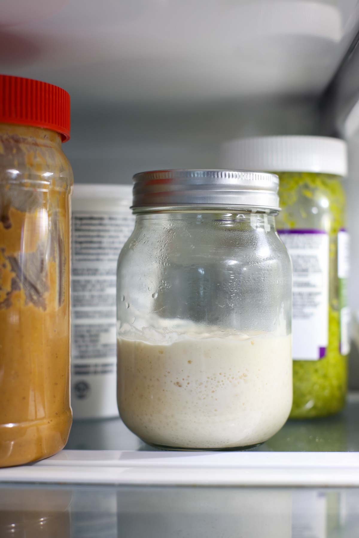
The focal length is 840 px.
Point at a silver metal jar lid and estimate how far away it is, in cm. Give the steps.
Pixel: (205, 189)
Opposite edges: (133, 188), (276, 189)
Apparent size = √((276 − 133)² + (189 − 188)²) = 143 px
Actual size ≈ 6.9 cm
Depth = focal length × actual size ÷ apparent size = 840 × 6.9 ÷ 143 = 40.5 cm
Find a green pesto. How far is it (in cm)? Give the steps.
Pixel: (328, 217)
Opposite edges: (313, 174), (324, 415)
Apparent size = √((324 − 313)² + (415 − 174)²) = 241 px
Actual size ≈ 13.6 cm
Depth = focal length × actual size ÷ apparent size = 840 × 13.6 ÷ 241 = 47.4 cm
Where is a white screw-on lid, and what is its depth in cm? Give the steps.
Pixel: (287, 154)
Opposite edges: (222, 152), (347, 156)
Apparent size = √((347 − 222)² + (156 − 152)²) = 125 px
Actual size ≈ 7.0 cm
Depth = focal length × actual size ÷ apparent size = 840 × 7.0 ÷ 125 = 47.0 cm
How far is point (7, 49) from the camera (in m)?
0.440
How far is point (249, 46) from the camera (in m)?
0.450
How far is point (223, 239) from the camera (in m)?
0.409
